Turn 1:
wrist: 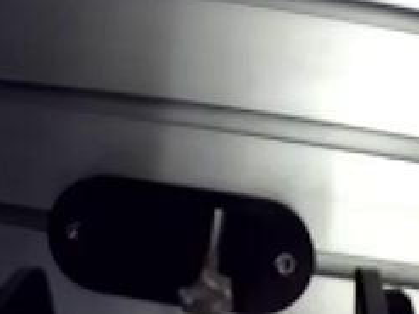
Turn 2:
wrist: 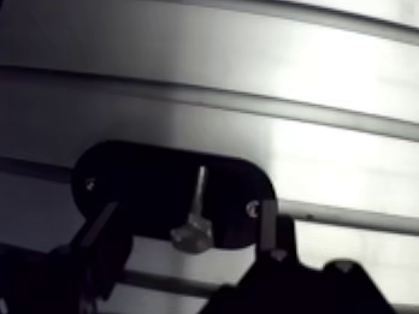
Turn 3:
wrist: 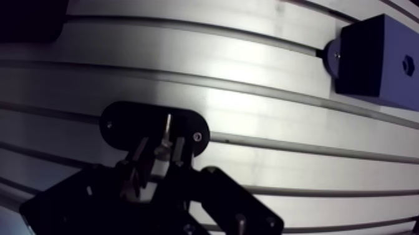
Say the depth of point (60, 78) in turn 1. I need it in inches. 10.1 inches
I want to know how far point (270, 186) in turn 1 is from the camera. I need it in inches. 9.8 inches
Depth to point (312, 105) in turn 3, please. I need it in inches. 8.9 inches
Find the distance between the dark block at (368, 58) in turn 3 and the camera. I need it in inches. 6.7 inches
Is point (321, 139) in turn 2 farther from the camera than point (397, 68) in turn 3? yes
